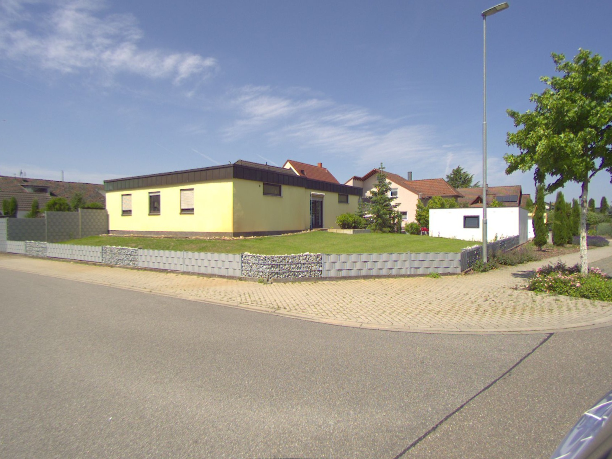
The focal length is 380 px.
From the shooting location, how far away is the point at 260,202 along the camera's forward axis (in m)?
20.2

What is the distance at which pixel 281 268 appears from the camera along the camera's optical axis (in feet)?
33.1

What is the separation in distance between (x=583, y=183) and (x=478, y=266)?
354cm

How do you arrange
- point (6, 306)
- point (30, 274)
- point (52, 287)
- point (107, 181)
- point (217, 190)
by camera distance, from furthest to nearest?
point (107, 181), point (217, 190), point (30, 274), point (52, 287), point (6, 306)

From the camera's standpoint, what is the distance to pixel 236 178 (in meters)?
18.7

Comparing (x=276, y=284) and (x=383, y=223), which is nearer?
(x=276, y=284)

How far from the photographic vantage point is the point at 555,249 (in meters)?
20.8

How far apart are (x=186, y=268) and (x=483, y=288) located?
8.43 metres

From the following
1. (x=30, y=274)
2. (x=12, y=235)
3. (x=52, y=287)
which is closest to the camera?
(x=52, y=287)

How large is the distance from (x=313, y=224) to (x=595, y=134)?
55.7 feet

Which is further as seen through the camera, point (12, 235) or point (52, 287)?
point (12, 235)

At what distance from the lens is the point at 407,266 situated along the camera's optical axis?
10.8 meters

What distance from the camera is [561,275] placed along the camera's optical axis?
28.7ft

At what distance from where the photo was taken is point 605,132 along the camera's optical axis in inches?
374

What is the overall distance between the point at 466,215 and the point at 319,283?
21.7m

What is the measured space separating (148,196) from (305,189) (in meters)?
9.67

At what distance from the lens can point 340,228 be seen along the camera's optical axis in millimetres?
22843

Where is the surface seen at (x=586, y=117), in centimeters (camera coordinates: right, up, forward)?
(654, 252, 912)

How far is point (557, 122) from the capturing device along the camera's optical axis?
9077mm

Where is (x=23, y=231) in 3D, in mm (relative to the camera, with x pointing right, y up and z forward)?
(-16028, -106, 20902)

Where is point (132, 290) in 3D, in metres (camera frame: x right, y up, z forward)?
(-4.42, -1.50, 9.49)

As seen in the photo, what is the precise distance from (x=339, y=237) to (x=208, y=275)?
998 centimetres

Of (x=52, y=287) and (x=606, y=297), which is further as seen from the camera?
(x=52, y=287)
